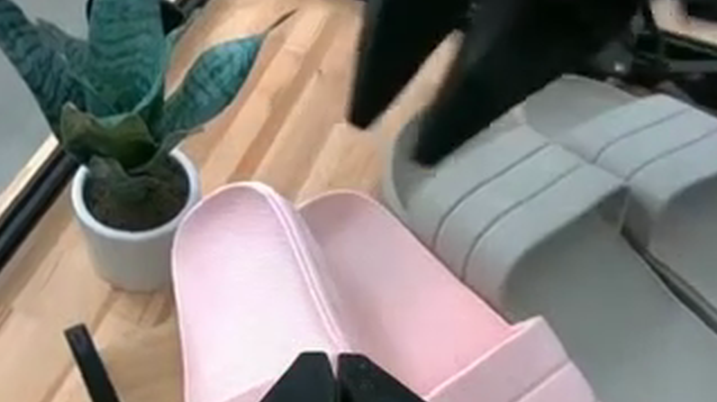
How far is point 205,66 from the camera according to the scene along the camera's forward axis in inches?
18.72

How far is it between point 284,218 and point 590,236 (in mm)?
160

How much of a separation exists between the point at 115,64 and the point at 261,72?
0.829 ft

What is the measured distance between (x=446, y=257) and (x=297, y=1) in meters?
0.477

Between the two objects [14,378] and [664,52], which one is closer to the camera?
[14,378]

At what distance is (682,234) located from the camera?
0.408 m

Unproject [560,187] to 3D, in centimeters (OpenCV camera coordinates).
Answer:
(10.3, -0.6, 39.0)

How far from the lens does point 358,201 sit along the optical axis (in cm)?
40.4

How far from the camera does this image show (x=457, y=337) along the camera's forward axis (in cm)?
36.2

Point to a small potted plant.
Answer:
(118, 102)

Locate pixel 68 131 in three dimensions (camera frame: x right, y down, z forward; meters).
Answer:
(-0.168, -0.040, 0.410)

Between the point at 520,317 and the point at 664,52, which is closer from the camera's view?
the point at 520,317

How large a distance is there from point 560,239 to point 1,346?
0.393m

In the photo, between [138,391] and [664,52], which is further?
[664,52]

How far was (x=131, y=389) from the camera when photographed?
19.55 inches

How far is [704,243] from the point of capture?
41.2cm

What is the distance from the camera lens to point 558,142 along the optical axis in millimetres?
424

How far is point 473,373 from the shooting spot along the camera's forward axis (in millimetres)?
313
